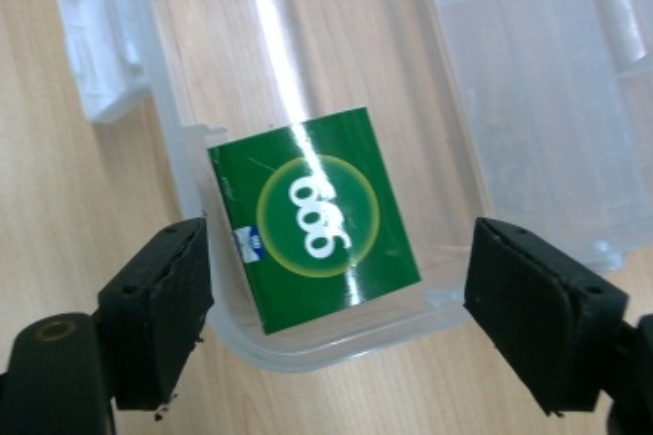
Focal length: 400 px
3.3 cm wide hole, the green box at [327, 256] pass or not

No

what is distance of the green box at [327, 256] to the camera
In centimeters, please. Number only.

17

